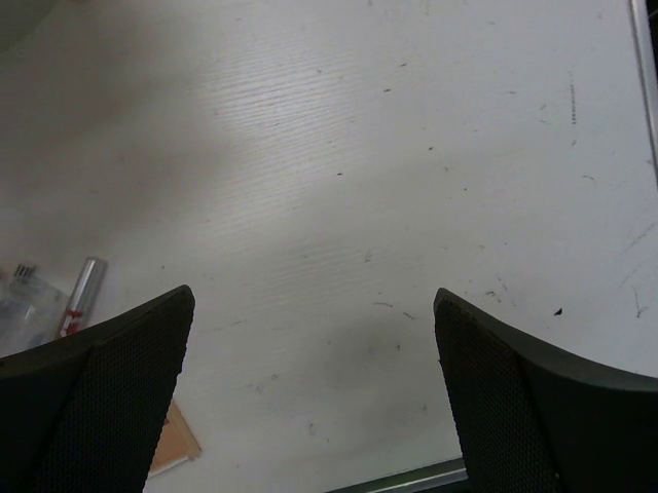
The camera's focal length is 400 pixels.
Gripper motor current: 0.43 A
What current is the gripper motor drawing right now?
0.43 A
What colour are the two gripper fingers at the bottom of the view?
Black
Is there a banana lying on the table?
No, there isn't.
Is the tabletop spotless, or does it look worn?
It looks worn, with dark scuffs and marks scattered across it.
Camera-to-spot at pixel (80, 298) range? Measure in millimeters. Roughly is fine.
296 mm
